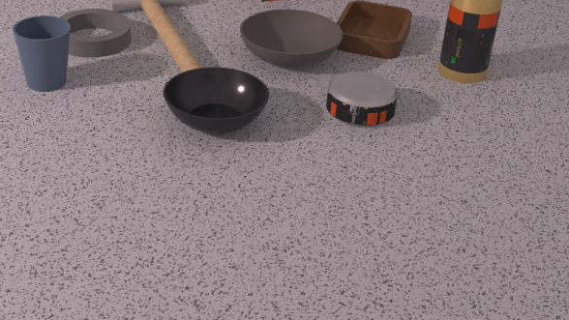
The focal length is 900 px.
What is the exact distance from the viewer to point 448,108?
1149mm

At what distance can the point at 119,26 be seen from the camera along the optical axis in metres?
1.232

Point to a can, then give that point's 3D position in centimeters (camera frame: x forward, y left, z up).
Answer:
(361, 99), at (108.4, -9.2, 7.3)

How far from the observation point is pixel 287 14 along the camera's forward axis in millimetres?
1277

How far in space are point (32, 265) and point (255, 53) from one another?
0.464m

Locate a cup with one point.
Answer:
(44, 53)

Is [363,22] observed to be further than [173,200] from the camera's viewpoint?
Yes

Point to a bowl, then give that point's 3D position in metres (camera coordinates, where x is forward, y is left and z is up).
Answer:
(290, 37), at (1.273, -0.009, 0.173)

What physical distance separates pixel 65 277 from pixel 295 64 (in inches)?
18.56

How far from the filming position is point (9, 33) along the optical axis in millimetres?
1247

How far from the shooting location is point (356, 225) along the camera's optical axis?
935mm

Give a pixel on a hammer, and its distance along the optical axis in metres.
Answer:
(159, 19), 1.259 metres

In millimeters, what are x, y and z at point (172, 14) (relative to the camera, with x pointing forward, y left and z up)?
(1333, 166, 217)

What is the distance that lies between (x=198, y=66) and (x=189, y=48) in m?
0.058

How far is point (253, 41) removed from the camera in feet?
4.075

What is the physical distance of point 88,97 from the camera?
3.659 feet

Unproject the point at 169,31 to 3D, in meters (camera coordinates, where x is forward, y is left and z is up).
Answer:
(1.227, 0.157, 0.176)

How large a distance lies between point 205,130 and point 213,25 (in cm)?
31.8

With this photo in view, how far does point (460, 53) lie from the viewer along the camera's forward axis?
3.895 ft
